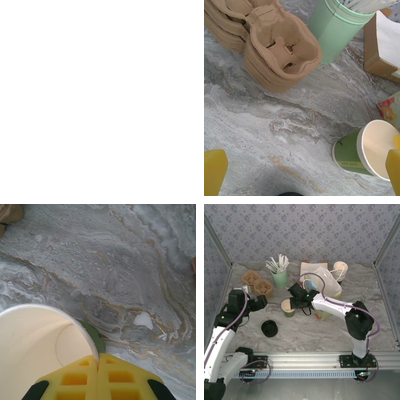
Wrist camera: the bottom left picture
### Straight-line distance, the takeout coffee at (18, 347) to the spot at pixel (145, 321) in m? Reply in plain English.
Straight-line distance, the takeout coffee at (18, 347) to the spot at pixel (145, 321): 0.132 m.

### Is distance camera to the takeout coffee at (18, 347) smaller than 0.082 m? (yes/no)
No.

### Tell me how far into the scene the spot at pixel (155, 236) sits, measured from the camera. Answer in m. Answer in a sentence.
From the viewpoint of this photo, the spot at pixel (155, 236) is 0.187 m away.

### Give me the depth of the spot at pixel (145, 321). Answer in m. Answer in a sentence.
The spot at pixel (145, 321) sits 0.183 m from the camera.

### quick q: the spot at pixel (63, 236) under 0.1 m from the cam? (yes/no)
No.

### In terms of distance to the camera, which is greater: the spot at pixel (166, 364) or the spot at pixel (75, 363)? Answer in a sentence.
Of the spot at pixel (166, 364) and the spot at pixel (75, 363), the more remote from the camera is the spot at pixel (166, 364).

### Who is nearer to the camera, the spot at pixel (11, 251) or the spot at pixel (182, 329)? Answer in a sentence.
Of the spot at pixel (11, 251) and the spot at pixel (182, 329), the camera is closer to the spot at pixel (182, 329).

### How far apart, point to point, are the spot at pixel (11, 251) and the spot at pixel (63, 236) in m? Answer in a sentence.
The spot at pixel (11, 251) and the spot at pixel (63, 236) sit about 0.084 m from each other.

